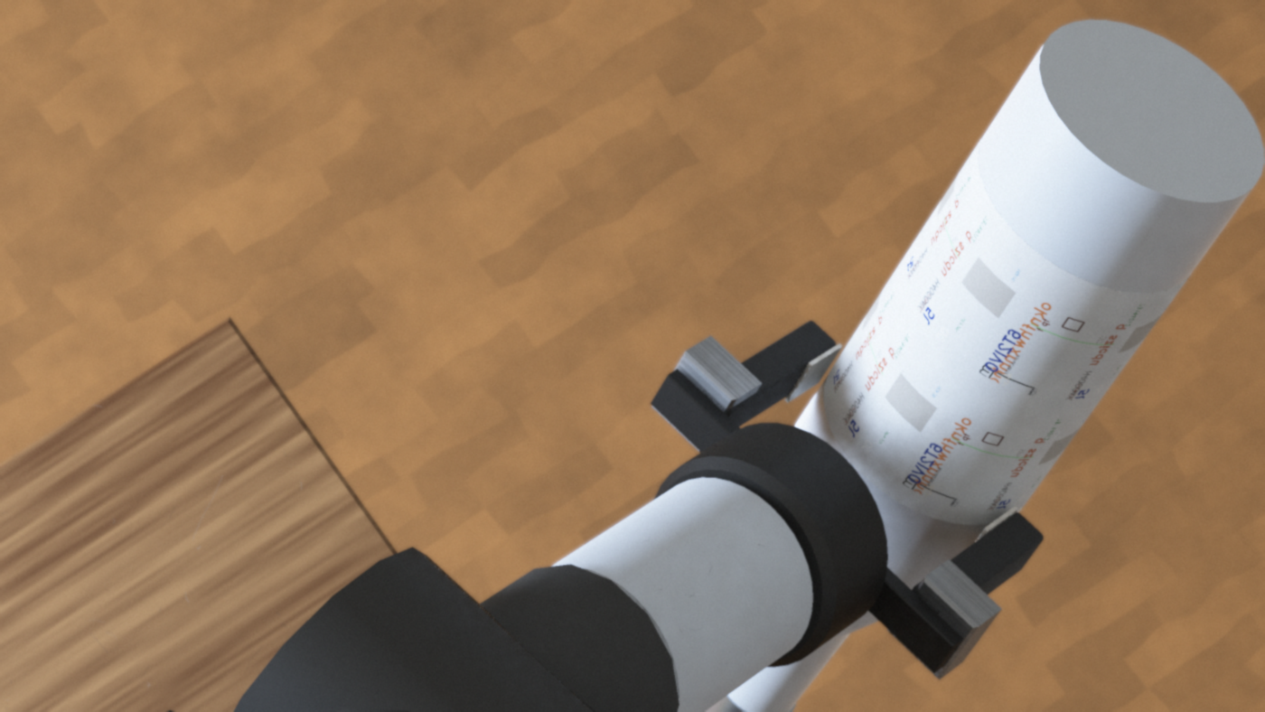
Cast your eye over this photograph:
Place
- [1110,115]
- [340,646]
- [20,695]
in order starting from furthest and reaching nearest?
[20,695] > [1110,115] > [340,646]

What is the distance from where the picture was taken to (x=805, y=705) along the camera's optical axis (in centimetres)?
249.8

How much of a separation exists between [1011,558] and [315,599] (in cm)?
37.5

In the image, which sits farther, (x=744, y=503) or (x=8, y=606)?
(x=8, y=606)

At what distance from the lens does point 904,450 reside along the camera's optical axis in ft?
4.182

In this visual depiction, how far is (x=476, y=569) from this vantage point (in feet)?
8.300

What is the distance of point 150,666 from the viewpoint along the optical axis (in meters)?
1.554

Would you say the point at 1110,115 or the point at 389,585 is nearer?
the point at 389,585

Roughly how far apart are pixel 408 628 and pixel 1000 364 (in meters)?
0.232

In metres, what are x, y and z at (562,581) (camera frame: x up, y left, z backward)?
(-0.064, 0.020, -1.162)

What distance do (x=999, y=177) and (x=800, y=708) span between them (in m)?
1.305

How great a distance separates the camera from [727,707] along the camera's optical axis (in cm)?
139.2

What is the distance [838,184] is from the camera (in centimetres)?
261.7

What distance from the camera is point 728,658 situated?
118.6 centimetres

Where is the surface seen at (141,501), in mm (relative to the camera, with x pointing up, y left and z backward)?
(-56, 190, -1577)

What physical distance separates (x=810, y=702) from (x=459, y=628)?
1.402m

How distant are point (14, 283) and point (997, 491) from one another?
141.3cm

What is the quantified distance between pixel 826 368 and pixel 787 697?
0.131m

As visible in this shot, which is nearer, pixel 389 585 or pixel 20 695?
pixel 389 585

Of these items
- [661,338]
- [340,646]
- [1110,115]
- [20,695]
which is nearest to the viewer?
[340,646]

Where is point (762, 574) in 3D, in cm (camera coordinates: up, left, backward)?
(-6.4, -3.8, -119.9)

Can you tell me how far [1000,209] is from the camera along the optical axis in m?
1.221

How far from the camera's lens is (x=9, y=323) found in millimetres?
2588
